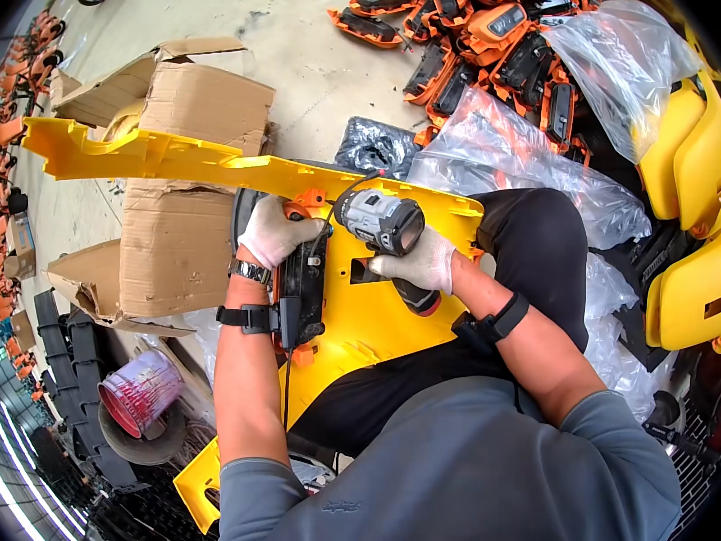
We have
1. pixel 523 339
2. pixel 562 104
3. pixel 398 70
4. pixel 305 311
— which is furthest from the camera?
pixel 398 70

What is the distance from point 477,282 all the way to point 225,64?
3.430ft

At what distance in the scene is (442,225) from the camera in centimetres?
51.3

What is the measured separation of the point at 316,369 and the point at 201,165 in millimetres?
371

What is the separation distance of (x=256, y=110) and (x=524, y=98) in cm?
67.5

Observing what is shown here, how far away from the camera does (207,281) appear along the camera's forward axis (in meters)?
0.52

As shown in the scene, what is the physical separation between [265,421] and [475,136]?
0.72 metres

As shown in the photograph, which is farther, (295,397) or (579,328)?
(295,397)

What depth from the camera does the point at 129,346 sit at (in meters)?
1.28

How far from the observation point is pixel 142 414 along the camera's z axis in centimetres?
73.1

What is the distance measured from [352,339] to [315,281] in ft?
0.61

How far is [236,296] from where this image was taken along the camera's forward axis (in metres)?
0.32

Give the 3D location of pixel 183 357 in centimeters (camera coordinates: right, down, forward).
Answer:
(-83.9, 41.2, 107.2)

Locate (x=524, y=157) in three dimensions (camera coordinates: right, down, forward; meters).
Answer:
(0.419, -0.287, 0.572)

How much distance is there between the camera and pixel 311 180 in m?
0.38

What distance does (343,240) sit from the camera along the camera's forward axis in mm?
469

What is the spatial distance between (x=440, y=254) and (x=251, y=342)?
249mm

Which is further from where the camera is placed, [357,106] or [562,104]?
[357,106]

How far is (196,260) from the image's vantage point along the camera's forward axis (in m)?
0.49

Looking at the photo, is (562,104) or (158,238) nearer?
(158,238)

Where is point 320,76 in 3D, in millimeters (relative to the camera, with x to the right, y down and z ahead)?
(-115, -599, 696)

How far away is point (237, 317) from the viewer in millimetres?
311

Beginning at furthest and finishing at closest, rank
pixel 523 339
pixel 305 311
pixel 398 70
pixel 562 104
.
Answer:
1. pixel 398 70
2. pixel 562 104
3. pixel 305 311
4. pixel 523 339
